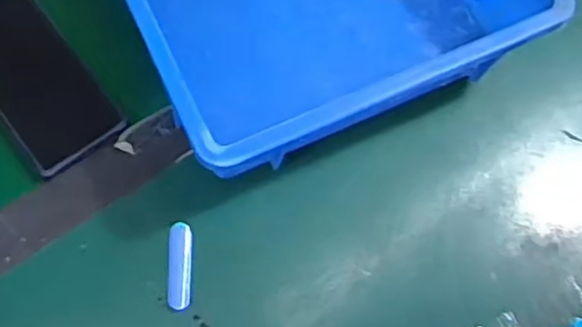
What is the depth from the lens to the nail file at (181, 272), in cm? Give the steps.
Edges: (181, 221), (179, 311)
Physical size across the line of sight ~ 6.5 cm
Apparent size = sqrt((181 - 179)**2 + (311 - 221)**2) = 90 px
Focal length ~ 660 px
Depth = focal length * physical size / apparent size = 660 * 6.5 / 90 = 47.7 cm
